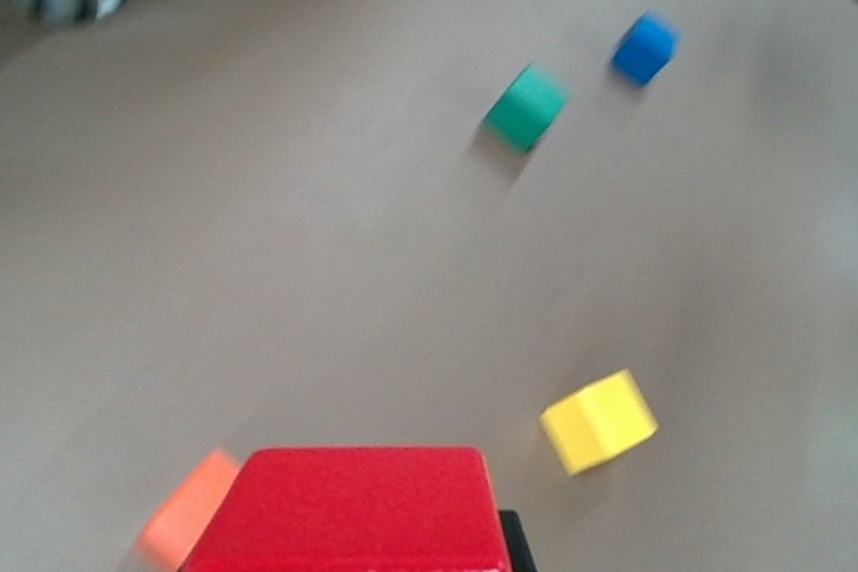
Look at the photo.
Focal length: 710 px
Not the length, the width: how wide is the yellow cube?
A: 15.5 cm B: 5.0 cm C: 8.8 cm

B: 5.0 cm

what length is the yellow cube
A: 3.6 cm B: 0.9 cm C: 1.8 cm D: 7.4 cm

D: 7.4 cm

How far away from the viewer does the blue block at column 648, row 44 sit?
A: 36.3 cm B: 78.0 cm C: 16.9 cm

B: 78.0 cm

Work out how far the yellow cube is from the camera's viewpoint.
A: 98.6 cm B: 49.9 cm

B: 49.9 cm

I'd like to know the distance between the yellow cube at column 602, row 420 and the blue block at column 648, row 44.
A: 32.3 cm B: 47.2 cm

B: 47.2 cm

